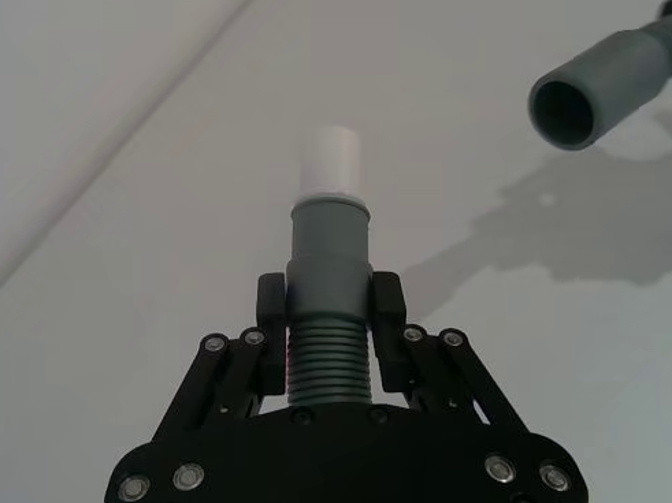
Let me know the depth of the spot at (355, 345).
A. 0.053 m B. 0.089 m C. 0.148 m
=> C
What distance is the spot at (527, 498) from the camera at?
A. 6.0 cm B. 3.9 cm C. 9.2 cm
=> C
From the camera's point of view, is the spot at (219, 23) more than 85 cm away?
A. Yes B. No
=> B
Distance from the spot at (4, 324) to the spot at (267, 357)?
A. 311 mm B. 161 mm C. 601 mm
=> A
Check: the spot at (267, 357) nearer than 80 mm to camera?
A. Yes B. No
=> B
